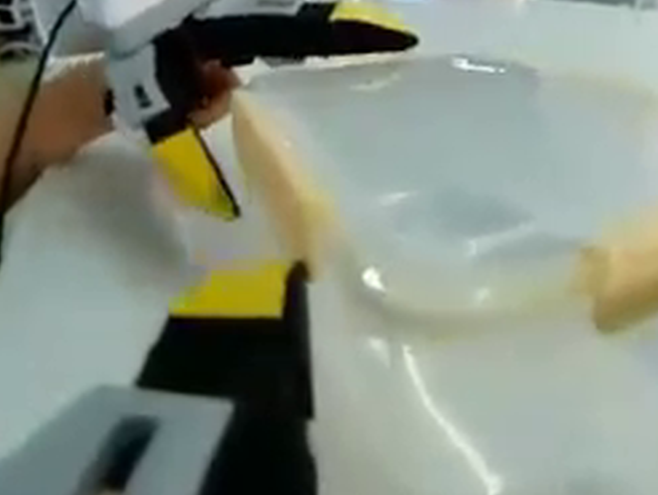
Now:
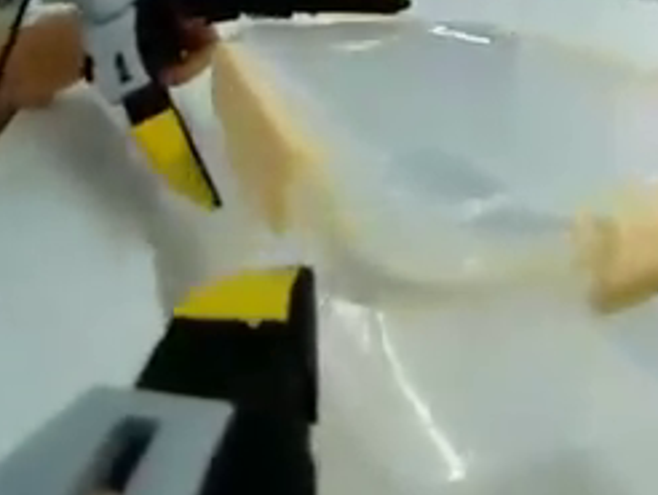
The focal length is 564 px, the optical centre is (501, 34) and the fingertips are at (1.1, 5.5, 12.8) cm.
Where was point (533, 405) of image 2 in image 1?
[553, 425]
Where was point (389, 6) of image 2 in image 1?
[398, 44]
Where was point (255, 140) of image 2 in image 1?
[275, 192]
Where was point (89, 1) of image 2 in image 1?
[111, 37]
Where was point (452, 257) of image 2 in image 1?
[466, 290]
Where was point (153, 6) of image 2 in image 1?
[172, 47]
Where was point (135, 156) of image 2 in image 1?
[160, 198]
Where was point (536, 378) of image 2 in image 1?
[556, 399]
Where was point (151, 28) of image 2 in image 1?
[170, 67]
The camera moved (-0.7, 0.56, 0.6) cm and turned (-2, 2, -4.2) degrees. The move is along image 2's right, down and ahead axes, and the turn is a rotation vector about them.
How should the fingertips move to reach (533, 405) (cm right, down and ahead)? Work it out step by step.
Match in image 1: (553, 425)
Lens distortion: large, but it has little effect on this depth
Without the rotation = (553, 425) rotated by (2, -2, 4.2) degrees = (505, 398)
Disparity in x = 505 − 533 = -28 px
Pixels from centre = 505 − 501 = 4 px
Depth = (focal length × move right − pixels from centre × move ahead) ÷ disparity = (564 × (-0.7) − 4 × 0.6) ÷ (-28) = (-394.8 − 2.4) ÷ (-28) = -397.2 ÷ (-28) = 14.2 cm
Right of the camera ≈ 0.9 cm
Down from the camera ≈ 11.1 cm
From the fingertips = (right, down, depth) − fingertips = (0.9, 11.1, 14.2) − (1.1, 5.5, 12.8) = (-0.2, 5.6, 1.4) cm
Between the fingers? no
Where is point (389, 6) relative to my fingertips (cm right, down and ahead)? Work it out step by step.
Match in image 1: (398, 44)
Lens distortion: small
Without the rotation = (398, 44) rotated by (2, -2, 4.2) degrees = (378, 16)
Disparity in x = 378 − 389 = -11 px
Pixels from centre = 378 − 501 = -123 px
Depth = (focal length × move right − pixels from centre × move ahead) ÷ disparity = (564 × (-0.7) − (-123) × 0.6) ÷ (-11) = (-394.8 − (-73.8)) ÷ (-11) = -321 ÷ (-11) = 29.2 cm
Right of the camera = (x − centre x) × depth ÷ focal length = (389 − 501) × 29.2 ÷ 564 = -5.8 cm
Down from the camera = (y − centre y) × depth ÷ focal length = (6 − 34) × 29.2 ÷ 564 = -1.4 cm
From the fingertips = (right, down, depth) − fingertips = (-5.8, -1.4, 29.2) − (1.1, 5.5, 12.8) = (-6.9, -6.9, 16.4) cm
Between the fingers? no
